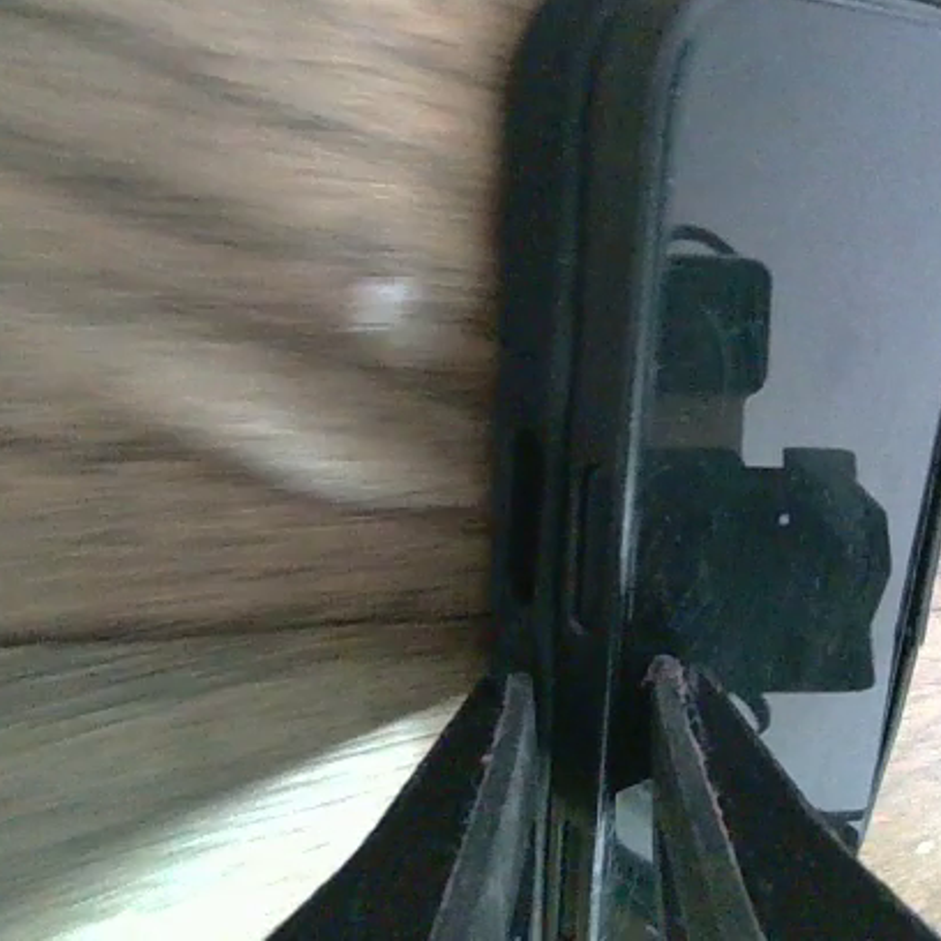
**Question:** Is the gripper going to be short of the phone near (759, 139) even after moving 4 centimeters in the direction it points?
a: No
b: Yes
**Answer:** a

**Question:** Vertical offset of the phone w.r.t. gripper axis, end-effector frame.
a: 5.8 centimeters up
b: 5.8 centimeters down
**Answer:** a

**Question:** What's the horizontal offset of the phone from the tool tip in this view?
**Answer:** 1.6 centimeters to the right.

